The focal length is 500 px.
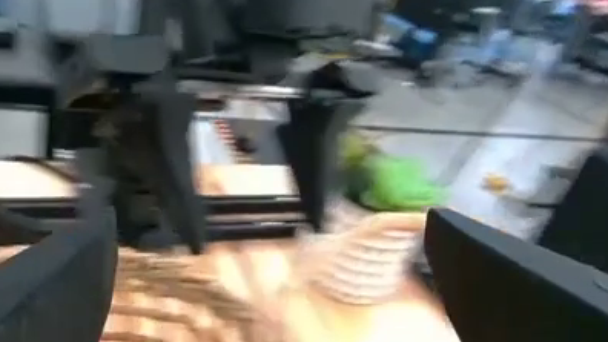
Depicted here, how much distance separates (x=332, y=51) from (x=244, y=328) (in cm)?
17.0

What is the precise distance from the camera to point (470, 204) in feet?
9.204

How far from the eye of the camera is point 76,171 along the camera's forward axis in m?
0.654

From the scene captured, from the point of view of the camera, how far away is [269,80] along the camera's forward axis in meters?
0.271

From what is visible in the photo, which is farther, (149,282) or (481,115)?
(481,115)

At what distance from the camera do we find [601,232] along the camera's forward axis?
7.489 ft

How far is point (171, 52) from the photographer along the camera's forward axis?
21.8 cm

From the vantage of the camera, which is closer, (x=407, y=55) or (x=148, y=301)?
(x=148, y=301)

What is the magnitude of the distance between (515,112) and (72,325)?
15.887ft

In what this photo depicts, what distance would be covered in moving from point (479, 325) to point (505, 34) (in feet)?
16.884

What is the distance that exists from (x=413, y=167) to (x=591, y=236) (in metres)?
2.043

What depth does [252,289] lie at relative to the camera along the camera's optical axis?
0.577 metres

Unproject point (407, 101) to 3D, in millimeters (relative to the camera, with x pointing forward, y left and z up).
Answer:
(4053, -800, 549)

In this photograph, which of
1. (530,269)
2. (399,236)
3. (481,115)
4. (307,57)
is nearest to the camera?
(530,269)

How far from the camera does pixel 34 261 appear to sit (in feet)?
0.240

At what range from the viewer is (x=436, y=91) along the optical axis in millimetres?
4517

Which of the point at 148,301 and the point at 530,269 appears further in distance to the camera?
the point at 148,301

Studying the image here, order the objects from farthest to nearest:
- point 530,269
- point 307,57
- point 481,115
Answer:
point 481,115 > point 307,57 > point 530,269

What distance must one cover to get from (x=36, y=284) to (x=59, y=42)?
774 millimetres

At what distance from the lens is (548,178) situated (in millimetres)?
2945

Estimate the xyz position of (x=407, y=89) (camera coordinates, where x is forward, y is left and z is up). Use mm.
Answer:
(4344, -860, 693)

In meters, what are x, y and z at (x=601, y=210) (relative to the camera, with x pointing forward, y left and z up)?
(2.266, -1.219, -0.160)

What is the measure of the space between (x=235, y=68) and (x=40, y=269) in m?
0.195
